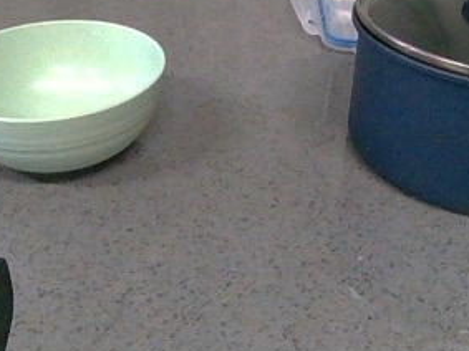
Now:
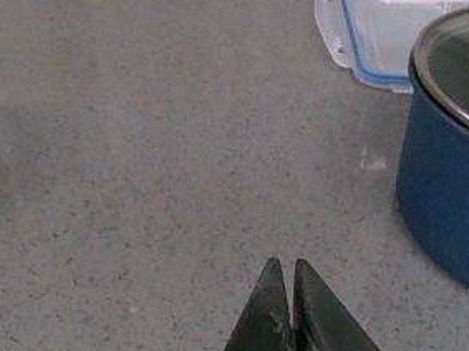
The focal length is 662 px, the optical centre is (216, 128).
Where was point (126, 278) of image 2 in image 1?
[119, 185]
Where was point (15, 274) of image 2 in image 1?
[27, 182]
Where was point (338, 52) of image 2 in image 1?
[308, 23]
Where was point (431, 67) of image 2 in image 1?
[370, 9]
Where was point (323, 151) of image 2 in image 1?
[291, 98]
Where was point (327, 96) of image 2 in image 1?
[297, 58]
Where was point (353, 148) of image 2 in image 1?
[316, 95]
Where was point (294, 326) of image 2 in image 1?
on the gripper
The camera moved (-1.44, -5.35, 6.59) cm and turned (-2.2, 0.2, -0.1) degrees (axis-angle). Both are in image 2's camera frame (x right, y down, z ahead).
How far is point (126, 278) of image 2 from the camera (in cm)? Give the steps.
Match in image 1: (119, 185)
Lens distortion: small
With the camera's turn undone = (119, 185) rotated by (2.2, -0.2, 0.1) degrees = (117, 159)
Parallax in y = 159 - 278 = -119 px
Pixels from centre = 159 - 128 = 31 px
Depth = (focal length * move down - pixels from centre * move ahead) / parallax = (662 * (-5.35) - 31 * 6.59) / (-119) = (-3541.7 - 204.29) / (-119) = -3745.99 / (-119) = 31.5 cm
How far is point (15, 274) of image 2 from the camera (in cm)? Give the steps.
Match in image 1: (27, 182)
Lens distortion: small
With the camera's turn undone = (27, 182) rotated by (2.2, -0.2, 0.1) degrees = (25, 156)
Parallax in y = 156 - 274 = -118 px
Pixels from centre = 156 - 128 = 28 px
Depth = (focal length * move down - pixels from centre * move ahead) / parallax = (662 * (-5.35) - 28 * 6.59) / (-118) = (-3541.7 - 184.52) / (-118) = -3726.22 / (-118) = 31.6 cm
